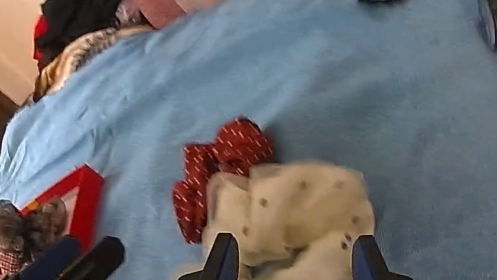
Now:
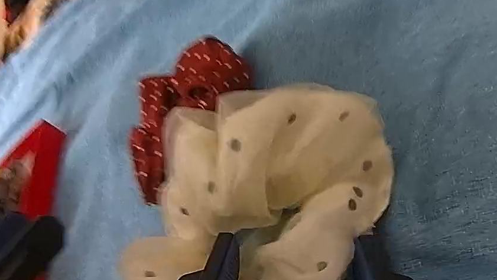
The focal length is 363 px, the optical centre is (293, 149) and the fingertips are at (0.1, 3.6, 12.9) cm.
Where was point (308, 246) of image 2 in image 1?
[312, 272]
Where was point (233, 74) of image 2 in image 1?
[261, 149]
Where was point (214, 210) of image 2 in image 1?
[246, 247]
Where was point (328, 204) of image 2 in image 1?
[326, 245]
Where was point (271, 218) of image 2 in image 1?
[286, 254]
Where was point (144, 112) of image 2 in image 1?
[187, 171]
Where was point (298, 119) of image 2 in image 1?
[308, 186]
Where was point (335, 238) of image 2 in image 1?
[331, 267]
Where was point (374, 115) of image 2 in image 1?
[361, 184]
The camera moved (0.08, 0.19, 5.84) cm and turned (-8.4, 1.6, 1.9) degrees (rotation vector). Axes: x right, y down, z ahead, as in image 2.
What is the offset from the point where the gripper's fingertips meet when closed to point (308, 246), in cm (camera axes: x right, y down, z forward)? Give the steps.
Match in image 1: (312, 272)
Lens distortion: too large to triangulate
Depth ≈ 10.8 cm
Right of the camera = (x - centre x) × depth / focal length = (308 - 293) × 10.8 / 363 = 0.4 cm
Down from the camera = (y - centre y) × depth / focal length = (246 - 149) × 10.8 / 363 = 2.9 cm
Offset = (right, down, depth) - fingertips = (0.4, 2.9, 10.8) - (0.1, 3.6, 12.9) = (0.3, -0.7, -2.1) cm
Between the fingers? maybe
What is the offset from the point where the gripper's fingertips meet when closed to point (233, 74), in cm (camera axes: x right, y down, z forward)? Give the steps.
Match in image 1: (261, 149)
Lens distortion: small
Without the rotation = (261, 149) rotated by (8.4, -1.6, -1.9) degrees = (249, 97)
Shift in y = 97 - 74 = 23 px
Pixels from centre = 97 - 149 = -52 px
Depth = (focal length × move down - pixels from centre × move ahead) / shift = (363 × 0.19 - (-52) × 5.84) / 23 = (68.97 - (-303.68)) / 23 = 372.65 / 23 = 16.2 cm
Right of the camera = (x - centre x) × depth / focal length = (233 - 293) × 16.2 / 363 = -2.7 cm
Down from the camera = (y - centre y) × depth / focal length = (74 - 149) × 16.2 / 363 = -3.3 cm
Offset = (right, down, depth) - fingertips = (-2.7, -3.3, 16.2) - (0.1, 3.6, 12.9) = (-2.8, -6.9, 3.3) cm
Between the fingers? no
